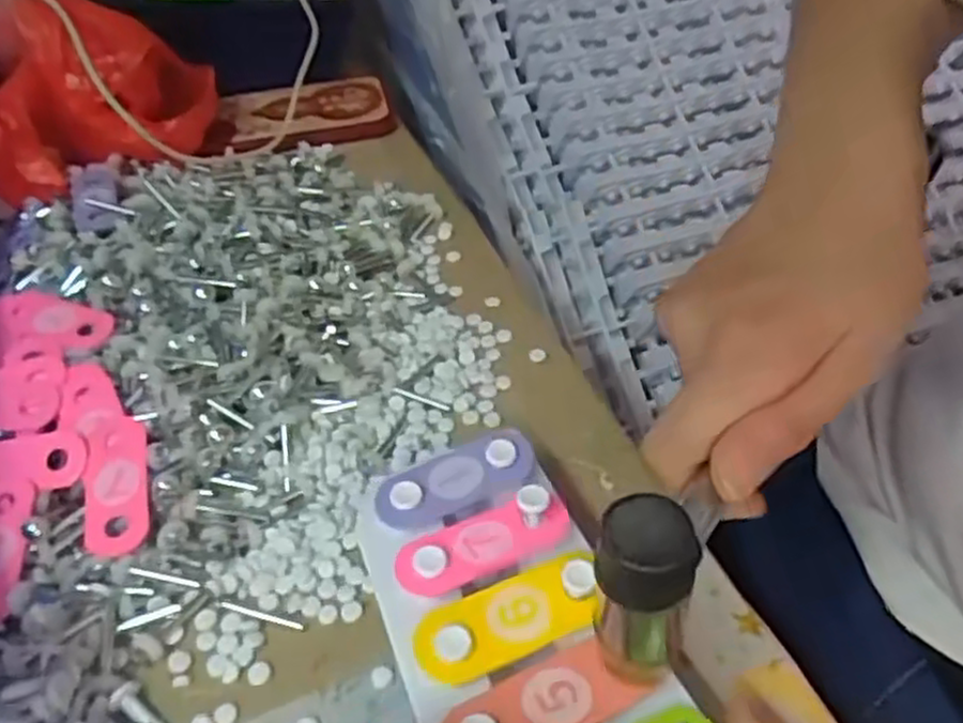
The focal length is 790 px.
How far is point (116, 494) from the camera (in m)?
0.31
